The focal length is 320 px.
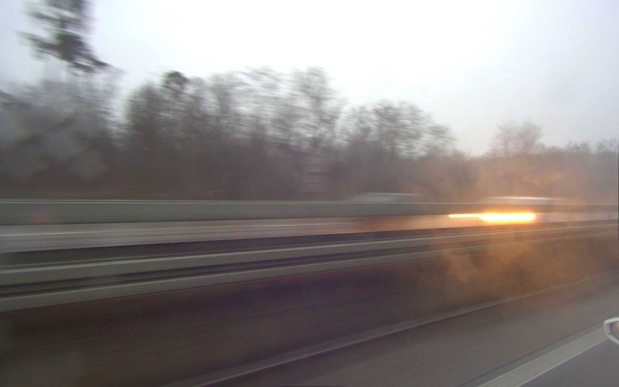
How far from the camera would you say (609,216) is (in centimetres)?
1023

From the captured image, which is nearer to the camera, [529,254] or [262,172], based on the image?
[529,254]

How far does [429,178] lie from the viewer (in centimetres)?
4502

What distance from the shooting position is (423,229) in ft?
19.8

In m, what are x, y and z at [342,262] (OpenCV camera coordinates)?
(0.39, 0.83, 4.12)

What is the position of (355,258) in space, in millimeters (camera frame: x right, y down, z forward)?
(565, 783, 4163)

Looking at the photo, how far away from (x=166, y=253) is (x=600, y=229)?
33.7 feet

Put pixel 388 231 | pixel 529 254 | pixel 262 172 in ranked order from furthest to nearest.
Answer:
1. pixel 262 172
2. pixel 529 254
3. pixel 388 231

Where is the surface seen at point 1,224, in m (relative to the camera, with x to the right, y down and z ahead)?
(-2.50, 0.22, 2.56)

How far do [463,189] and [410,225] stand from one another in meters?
48.5

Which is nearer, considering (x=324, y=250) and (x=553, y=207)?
(x=324, y=250)

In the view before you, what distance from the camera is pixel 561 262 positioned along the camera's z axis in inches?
223

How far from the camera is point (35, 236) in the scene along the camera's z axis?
2.75 metres

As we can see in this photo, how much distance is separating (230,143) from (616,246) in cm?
2792

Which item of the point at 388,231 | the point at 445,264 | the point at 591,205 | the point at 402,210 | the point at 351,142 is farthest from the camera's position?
the point at 351,142

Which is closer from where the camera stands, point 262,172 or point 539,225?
point 539,225

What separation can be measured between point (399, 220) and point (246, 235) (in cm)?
272

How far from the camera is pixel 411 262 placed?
552 cm

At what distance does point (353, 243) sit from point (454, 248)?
2152 mm

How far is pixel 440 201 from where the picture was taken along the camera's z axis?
213 inches

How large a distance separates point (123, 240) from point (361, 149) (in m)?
46.3

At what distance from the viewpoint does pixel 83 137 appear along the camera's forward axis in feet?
113

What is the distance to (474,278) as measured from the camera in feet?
16.2
